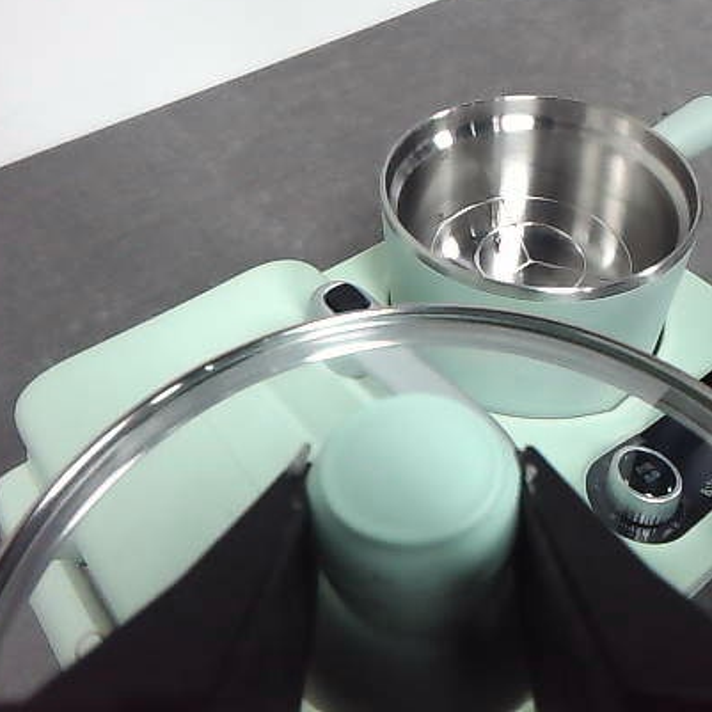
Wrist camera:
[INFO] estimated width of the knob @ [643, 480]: 3 cm.
